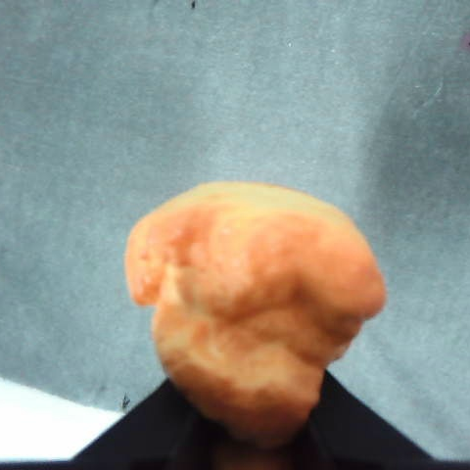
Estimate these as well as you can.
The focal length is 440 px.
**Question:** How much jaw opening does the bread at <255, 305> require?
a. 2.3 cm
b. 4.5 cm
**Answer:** b.

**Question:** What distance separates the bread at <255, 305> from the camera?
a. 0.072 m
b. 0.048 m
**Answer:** a.

